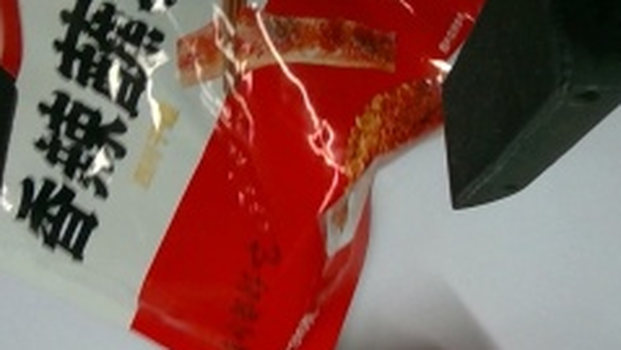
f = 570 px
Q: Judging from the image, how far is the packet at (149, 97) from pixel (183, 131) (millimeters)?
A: 12 mm
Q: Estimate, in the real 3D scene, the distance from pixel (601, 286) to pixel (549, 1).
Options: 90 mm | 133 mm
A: 133 mm
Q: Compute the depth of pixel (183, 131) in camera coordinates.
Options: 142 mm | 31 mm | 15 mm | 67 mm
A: 142 mm
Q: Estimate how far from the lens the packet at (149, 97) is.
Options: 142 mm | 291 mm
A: 142 mm
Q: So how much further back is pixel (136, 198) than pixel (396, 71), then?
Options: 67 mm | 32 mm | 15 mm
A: 32 mm
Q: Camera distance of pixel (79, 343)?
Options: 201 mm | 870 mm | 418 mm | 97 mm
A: 201 mm
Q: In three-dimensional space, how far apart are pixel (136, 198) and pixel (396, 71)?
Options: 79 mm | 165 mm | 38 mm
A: 79 mm
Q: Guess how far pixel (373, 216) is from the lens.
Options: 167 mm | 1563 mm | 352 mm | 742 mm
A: 167 mm
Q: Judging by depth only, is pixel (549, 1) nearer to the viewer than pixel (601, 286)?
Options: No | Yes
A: Yes
